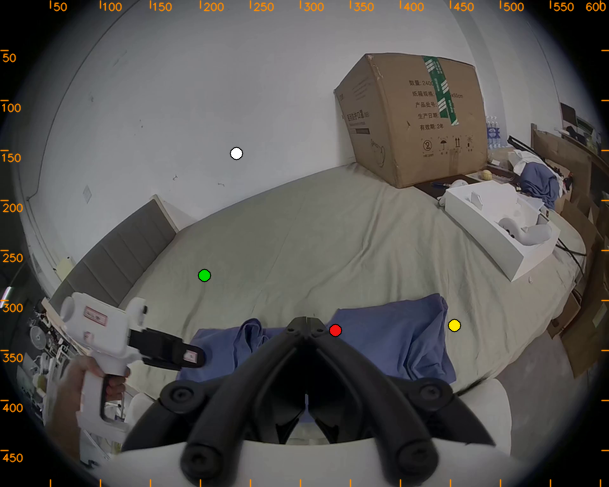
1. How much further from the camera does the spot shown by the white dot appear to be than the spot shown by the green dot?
51.9 cm
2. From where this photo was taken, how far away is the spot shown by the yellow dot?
18.7 cm
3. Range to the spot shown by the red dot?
23.0 cm
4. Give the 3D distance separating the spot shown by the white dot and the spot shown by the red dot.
120.4 cm
